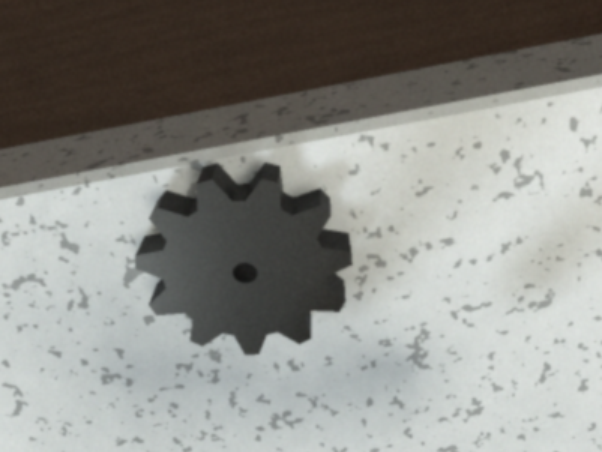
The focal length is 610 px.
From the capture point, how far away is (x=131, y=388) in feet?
0.545

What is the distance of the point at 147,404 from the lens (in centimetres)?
16.9

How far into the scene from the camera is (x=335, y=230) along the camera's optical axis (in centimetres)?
13.9

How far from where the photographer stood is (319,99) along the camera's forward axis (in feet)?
0.470

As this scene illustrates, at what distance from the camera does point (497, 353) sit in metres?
0.158

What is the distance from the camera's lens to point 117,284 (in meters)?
0.149

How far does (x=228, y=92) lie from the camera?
2.611 ft

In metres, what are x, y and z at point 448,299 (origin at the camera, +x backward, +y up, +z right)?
(-0.149, -0.018, 0.036)

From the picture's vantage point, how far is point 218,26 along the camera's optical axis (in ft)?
2.466
